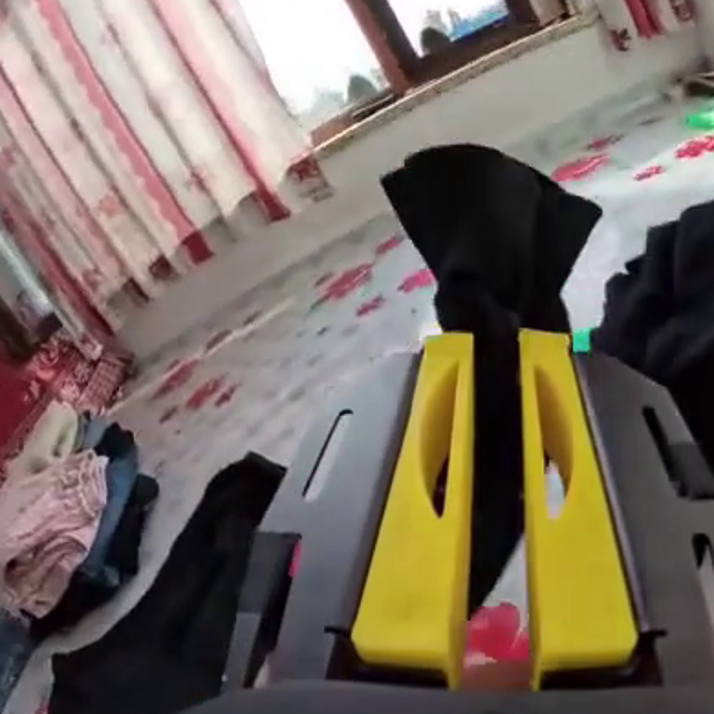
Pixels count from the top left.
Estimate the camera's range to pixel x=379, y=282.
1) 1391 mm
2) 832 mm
1) 1391 mm
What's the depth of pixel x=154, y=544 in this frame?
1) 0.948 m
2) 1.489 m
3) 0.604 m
1) 0.948 m
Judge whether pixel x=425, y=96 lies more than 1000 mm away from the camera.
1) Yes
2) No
1) Yes
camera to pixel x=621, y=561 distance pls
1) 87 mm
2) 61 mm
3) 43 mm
2) 61 mm
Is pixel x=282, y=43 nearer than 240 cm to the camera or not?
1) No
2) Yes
2) Yes
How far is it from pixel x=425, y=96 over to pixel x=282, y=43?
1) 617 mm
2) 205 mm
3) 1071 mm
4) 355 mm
1) 617 mm
